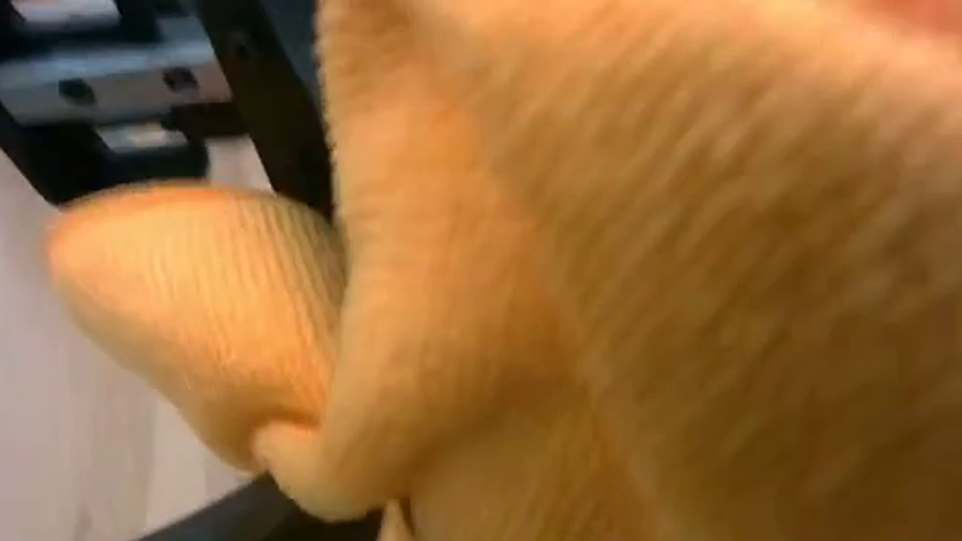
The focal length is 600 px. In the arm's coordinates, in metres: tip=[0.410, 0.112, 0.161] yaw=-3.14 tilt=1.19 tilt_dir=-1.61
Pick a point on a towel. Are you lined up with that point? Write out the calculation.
Towel: at (664, 340)
Going straight down, the gripper lands: below the picture
Error right in the picture ≈ -0.001 m
Error up in the picture ≈ -0.029 m (measured parallel to the ground, though from here the point appears above the landing spot)
Picture right, in the arm's axes = (cos(yaw), sin(yaw)) = (cos(-3.14), sin(-3.14)) = (-1.000, -0.002)
Picture up, in the arm's axes = (-sin(yaw), cos(yaw)) = (0.002, -1.000)
Move = error right · picture right + error up · picture up = -0.001 · (-1.000, -0.002) + (-0.029) · (0.002, -1.000) = (0.001, 0.029) m
Target = tip + move = (0.410, 0.112) + (0.001, 0.029) = (0.411, 0.141) m
Distance to move = √(0.001² + 0.029²) = 0.029 m
Lined up (within 0.02 m)? 0.029 ≥ 0.02, so no
